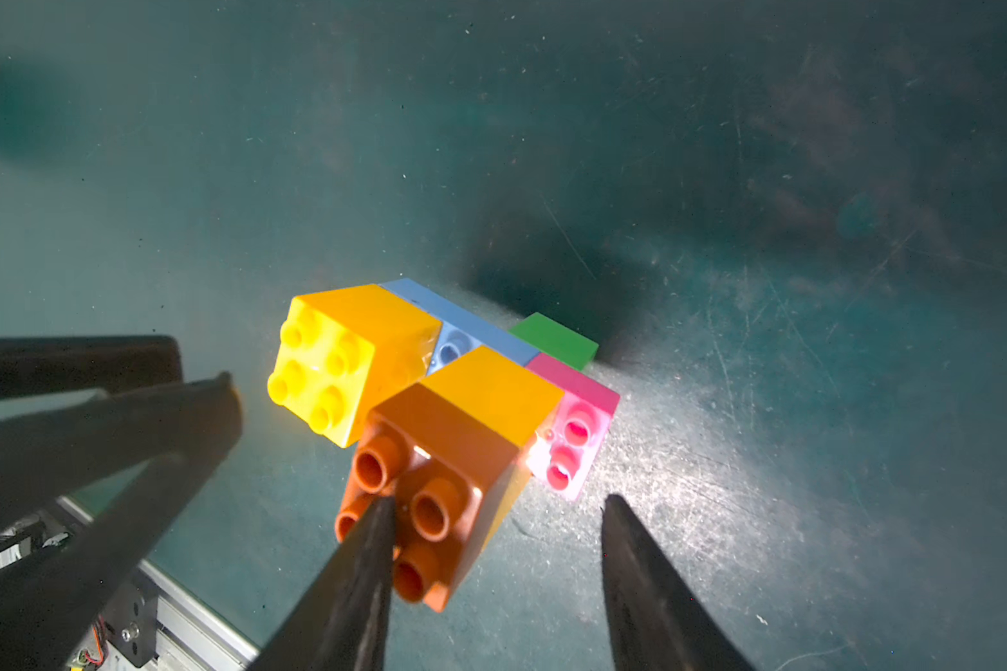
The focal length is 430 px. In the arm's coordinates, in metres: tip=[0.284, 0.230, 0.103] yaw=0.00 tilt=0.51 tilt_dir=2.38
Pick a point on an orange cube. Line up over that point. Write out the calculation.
Orange cube: at (448, 434)
Spot straight below the gripper: (487, 526)
Gap right in the picture ≈ -0.007 m
Gap up in the picture ≈ 0.021 m
Picture right, in the arm's axes = (cos(yaw), sin(yaw)) = (cos(0.00), sin(0.00)) = (1.000, 0.000)
Picture up, in the arm's axes = (-sin(yaw), cos(yaw)) = (0.000, 1.000)
Move = gap right * picture right + gap up * picture up = -0.007 * (1.000, 0.000) + 0.021 * (0.000, 1.000) = (-0.007, 0.021) m
New position = tip + move = (0.284, 0.230) + (-0.007, 0.021) = (0.277, 0.251) m
Length of the move = sqrt((-0.007)^2 + 0.021^2) = 0.022 m
Lined up before the move (within 0.02 m)? 0.022 >= 0.02, so no
